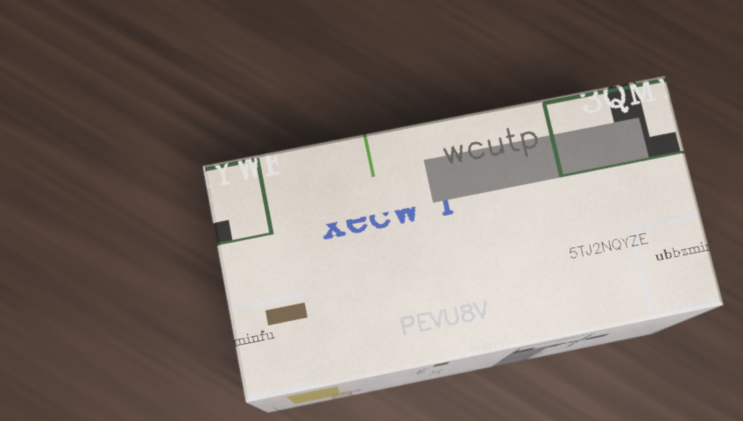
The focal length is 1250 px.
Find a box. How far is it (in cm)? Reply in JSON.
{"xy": [459, 244], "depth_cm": 31.0}
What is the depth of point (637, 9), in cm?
40.5
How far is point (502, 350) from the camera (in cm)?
30.8
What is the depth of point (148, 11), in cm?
40.2
